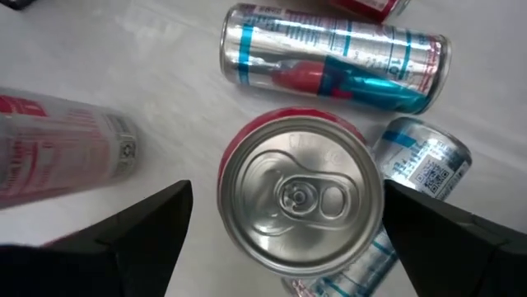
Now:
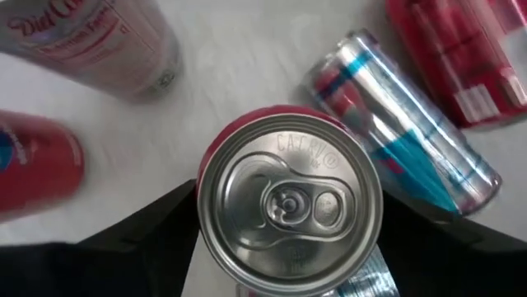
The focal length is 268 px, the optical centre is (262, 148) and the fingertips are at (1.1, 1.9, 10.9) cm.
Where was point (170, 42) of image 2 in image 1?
[108, 122]
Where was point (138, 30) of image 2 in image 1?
[63, 136]
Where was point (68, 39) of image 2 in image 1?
[8, 179]
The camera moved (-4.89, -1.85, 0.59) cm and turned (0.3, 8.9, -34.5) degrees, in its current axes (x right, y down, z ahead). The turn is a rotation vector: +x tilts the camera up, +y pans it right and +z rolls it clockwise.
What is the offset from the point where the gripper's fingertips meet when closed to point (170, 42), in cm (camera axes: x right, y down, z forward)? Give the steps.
Match in image 1: (108, 122)
Lens distortion: small
With the camera's turn undone = (108, 122) rotated by (-0.3, -8.9, 34.5) degrees = (97, 17)
Parallax in x = 97 − 170 = -73 px
Pixels from centre = 97 − 262 = -165 px
Depth = (focal length × move right − pixels from centre × move ahead) / parallax = (268 × (-4.89) − (-165) × 0.59) / (-73) = (-1310.52 − (-97.35)) / (-73) = -1213.17 / (-73) = 16.6 cm
Right of the camera = (x − centre x) × depth / focal length = (170 − 262) × 16.6 / 268 = -5.7 cm
Down from the camera = (y − centre y) × depth / focal length = (42 − 148) × 16.6 / 268 = -6.6 cm
Offset = (right, down, depth) − fingertips = (-5.7, -6.6, 16.6) − (1.1, 1.9, 10.9) = (-6.8, -8.5, 5.7) cm
Between the fingers? no
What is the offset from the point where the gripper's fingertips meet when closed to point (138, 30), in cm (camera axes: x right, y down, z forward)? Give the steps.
Match in image 1: (63, 136)
Lens distortion: small
With the camera's turn undone = (63, 136) rotated by (-0.3, -8.9, 34.5) degrees = (42, -3)
Parallax in x = 42 − 138 = -96 px
Pixels from centre = 42 − 262 = -220 px
Depth = (focal length × move right − pixels from centre × move ahead) / parallax = (268 × (-4.89) − (-220) × 0.59) / (-96) = (-1310.52 − (-129.8)) / (-96) = -1180.72 / (-96) = 12.3 cm
Right of the camera = (x − centre x) × depth / focal length = (138 − 262) × 12.3 / 268 = -5.7 cm
Down from the camera = (y − centre y) × depth / focal length = (30 − 148) × 12.3 / 268 = -5.4 cm
Offset = (right, down, depth) − fingertips = (-5.7, -5.4, 12.3) − (1.1, 1.9, 10.9) = (-6.8, -7.3, 1.4) cm
Between the fingers? no
